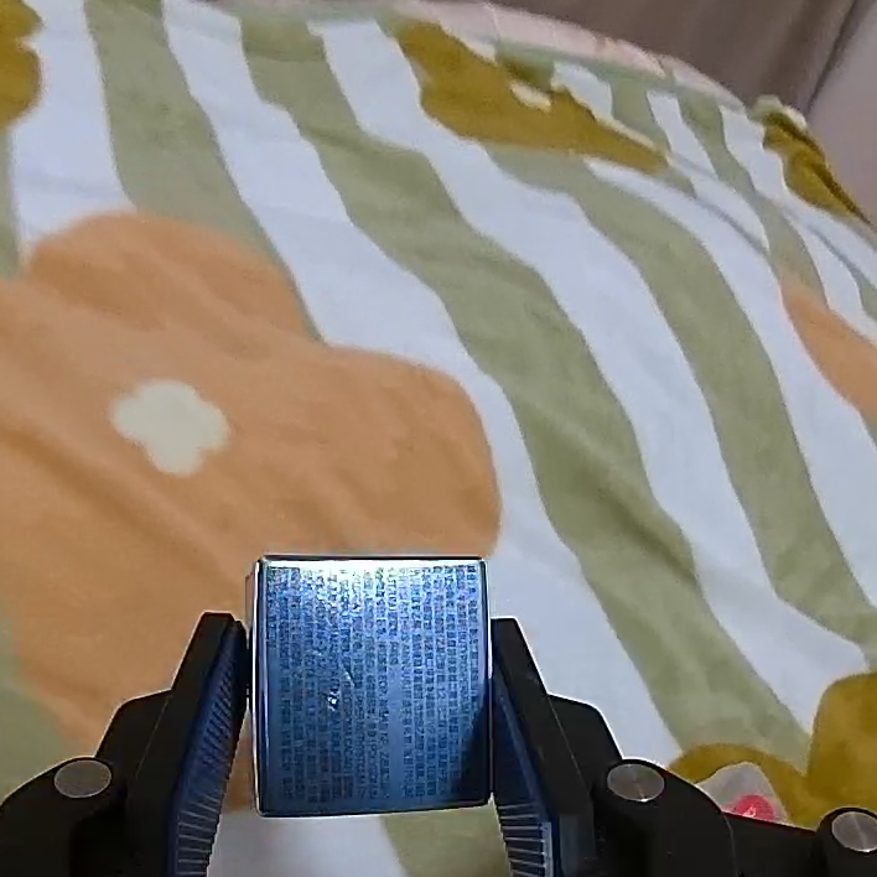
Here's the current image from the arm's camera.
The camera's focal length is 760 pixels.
The range from the camera to the small shiny blue box near (369, 658) is 100mm.
Edge to edge, the small shiny blue box near (369, 658) spans 32mm.
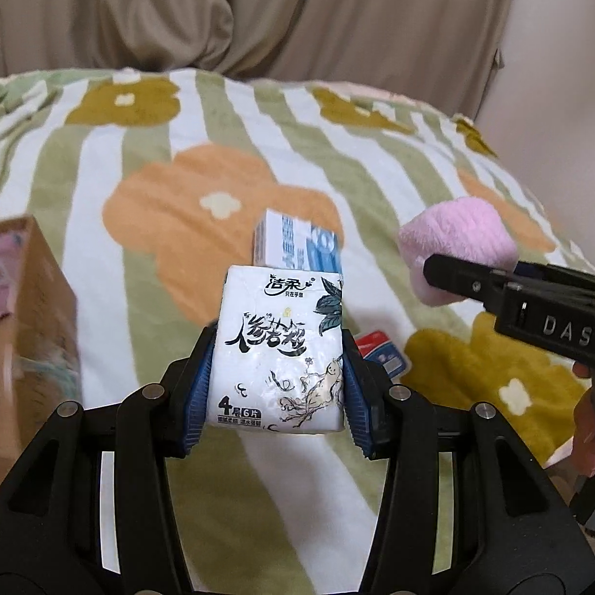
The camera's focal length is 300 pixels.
The range from the camera to the pink cloth near (467, 229) is 146mm.
Edge to edge, the white pocket tissue pack near (275, 376) spans 45mm.
